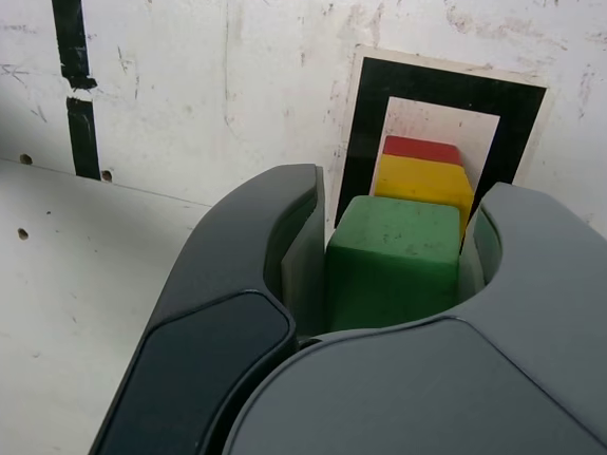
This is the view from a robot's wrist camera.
Work out how far pixel <13, 314> is from the camera's viewpoint. (in centimetres) Looking through the camera, pixel <13, 314> is about 38.3 cm away.
farther from camera: pixel <1, 177> than pixel <436, 54>? Yes.
Camera-wise, pixel <206, 195> or pixel <458, 77>, which is closer? For pixel <206, 195> versus pixel <458, 77>, closer to the camera is pixel <458, 77>.
what depth is pixel <460, 144> at
(in centimetres) Pixel <460, 144> is at a depth of 23.4 cm.
From the viewpoint of this shot, is pixel <579, 12> under 10 cm away? No.
Now find how far pixel <13, 314> is from pixel <458, 77>. (in centimetres) distance from pixel <458, 77> to pixel <13, 314> is roughly 42.1 cm
how far apart pixel <1, 177> and pixel <436, 54>
(in centimetres) The Euclidean distance from pixel <1, 177> to pixel <436, 54> measures 32.2 cm.
